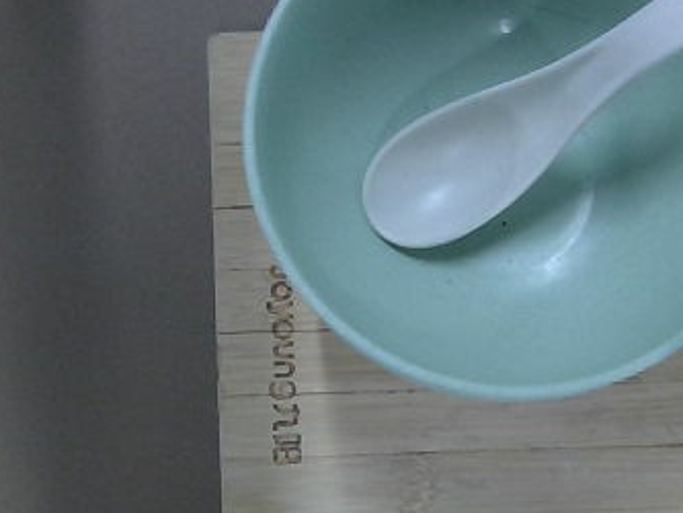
A straight line from the surface at 355,370 to the surface at 83,349 would be 4.0 in long.
Given the surface at 284,11 and the surface at 25,68, the farther one from the lens is the surface at 25,68.
The distance from the camera to the surface at 392,27 comes out to 10.9 in.
The surface at 83,349 is at a depth of 14.2 in.
Along the camera's viewing axis, the surface at 355,370 is 13.4 in out.
From where the picture was taken, the surface at 91,505 is about 14.0 in away.
